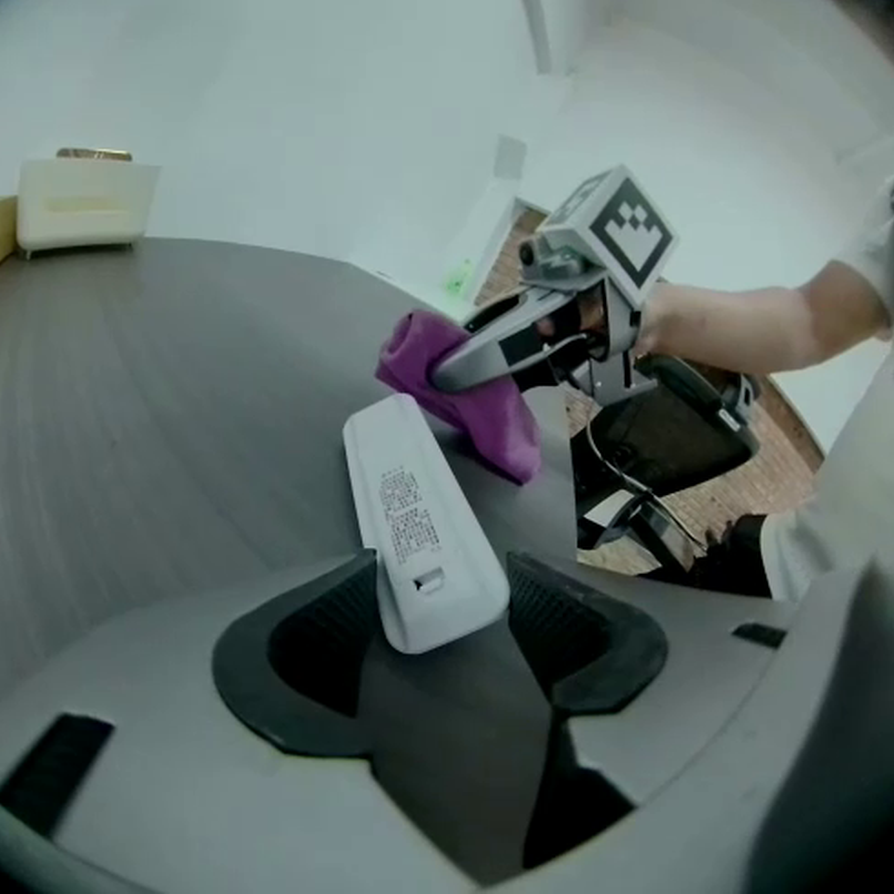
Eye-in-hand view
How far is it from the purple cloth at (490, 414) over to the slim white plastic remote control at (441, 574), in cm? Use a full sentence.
As the crow flies, the purple cloth at (490, 414) to the slim white plastic remote control at (441, 574) is 13.2 centimeters.

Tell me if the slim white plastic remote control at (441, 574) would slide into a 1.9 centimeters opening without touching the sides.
No.

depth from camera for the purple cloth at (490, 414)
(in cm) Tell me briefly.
The depth of the purple cloth at (490, 414) is 20.1 centimeters.

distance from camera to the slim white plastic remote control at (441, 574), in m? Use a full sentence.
In camera coordinates, the slim white plastic remote control at (441, 574) has a depth of 0.090 meters.

